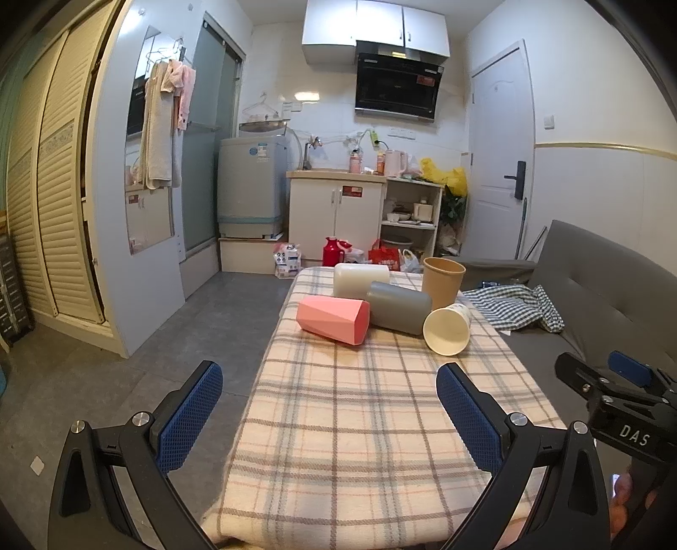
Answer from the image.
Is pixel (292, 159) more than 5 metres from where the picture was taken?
no

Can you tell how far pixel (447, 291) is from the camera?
~0.46 metres

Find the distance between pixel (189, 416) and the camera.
~0.07 metres

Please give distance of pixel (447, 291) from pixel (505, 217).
~1.45 metres

